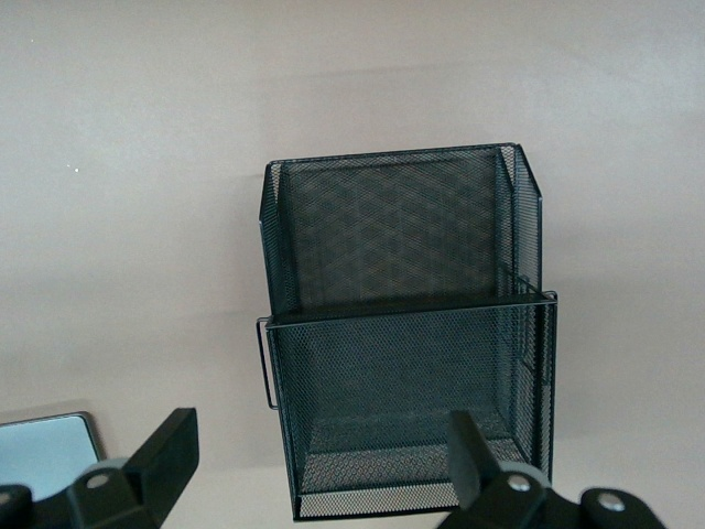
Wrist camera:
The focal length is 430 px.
the surface at (205,82) to the surface at (321,429) dist	425 millimeters
the surface at (488,50) depth from viewpoint	452 millimeters
depth to the surface at (600,66)	457 millimeters
the surface at (488,50)–the surface at (679,212) distance	291 millimeters
the surface at (679,212) camera depth	492 millimeters
the surface at (382,121) depth estimate	467 millimeters
